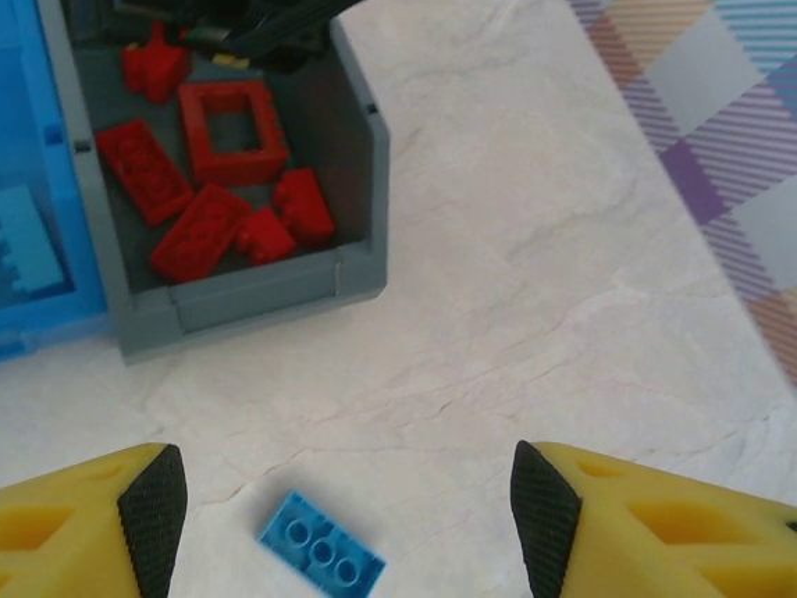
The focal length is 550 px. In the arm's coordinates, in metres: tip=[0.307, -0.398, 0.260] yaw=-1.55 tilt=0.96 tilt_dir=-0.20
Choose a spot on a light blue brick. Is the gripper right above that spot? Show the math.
Light blue brick: pixel (320, 554)
Going straight down, the gripper lands at: (215, 520)
Error right in the picture ≈ 0.054 m
Error up in the picture ≈ -0.016 m
Picture right, in the arm's axes = (cos(yaw), sin(yaw)) = (cos(-1.55), sin(-1.55)) = (0.021, -1.000)
Picture up, in the arm's axes = (-sin(yaw), cos(yaw)) = (1.000, 0.021)
Move = error right * picture right + error up * picture up = 0.054 * (0.021, -1.000) + (-0.016) * (1.000, 0.021) = (-0.015, -0.054) m
Goal = tip + move = (0.307, -0.398) + (-0.015, -0.054) = (0.292, -0.452) m
Length of the move = sqrt((-0.015)^2 + (-0.054)^2) = 0.056 m
Lined up (within 0.02 m)? 0.056 >= 0.02, so no
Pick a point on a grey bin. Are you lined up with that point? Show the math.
Grey bin: pixel (255, 298)
Going straight down, the gripper lands at: (215, 520)
Error right in the picture ≈ 0.004 m
Error up in the picture ≈ 0.108 m
Picture right, in the arm's axes = (cos(yaw), sin(yaw)) = (cos(-1.55), sin(-1.55)) = (0.021, -1.000)
Picture up, in the arm's axes = (-sin(yaw), cos(yaw)) = (1.000, 0.021)
Move = error right * picture right + error up * picture up = 0.004 * (0.021, -1.000) + 0.108 * (1.000, 0.021) = (0.108, -0.002) m
Goal = tip + move = (0.307, -0.398) + (0.108, -0.002) = (0.415, -0.400) m
Length of the move = sqrt(0.108^2 + (-0.002)^2) = 0.108 m
Lined up (within 0.02 m)? 0.108 >= 0.02, so no
